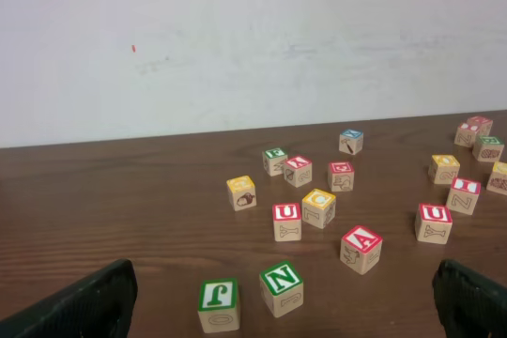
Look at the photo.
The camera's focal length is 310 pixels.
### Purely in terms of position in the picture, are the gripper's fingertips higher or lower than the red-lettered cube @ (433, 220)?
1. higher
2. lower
2. lower

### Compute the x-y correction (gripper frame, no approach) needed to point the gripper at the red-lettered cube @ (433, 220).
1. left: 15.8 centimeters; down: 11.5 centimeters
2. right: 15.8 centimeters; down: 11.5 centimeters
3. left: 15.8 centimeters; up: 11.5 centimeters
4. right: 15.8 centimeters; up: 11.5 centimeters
2. right: 15.8 centimeters; down: 11.5 centimeters

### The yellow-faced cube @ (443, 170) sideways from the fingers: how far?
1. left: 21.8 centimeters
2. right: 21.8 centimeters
2. right: 21.8 centimeters

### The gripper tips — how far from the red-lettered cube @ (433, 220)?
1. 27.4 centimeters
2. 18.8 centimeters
1. 27.4 centimeters

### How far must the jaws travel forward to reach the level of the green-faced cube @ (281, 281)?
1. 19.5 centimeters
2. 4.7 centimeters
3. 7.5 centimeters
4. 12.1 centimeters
4. 12.1 centimeters

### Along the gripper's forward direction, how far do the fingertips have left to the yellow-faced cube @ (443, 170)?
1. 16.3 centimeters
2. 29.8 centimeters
2. 29.8 centimeters

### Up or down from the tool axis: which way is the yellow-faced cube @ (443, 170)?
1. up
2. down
2. down

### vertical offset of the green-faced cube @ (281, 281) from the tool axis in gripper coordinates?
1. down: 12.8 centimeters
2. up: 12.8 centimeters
1. down: 12.8 centimeters

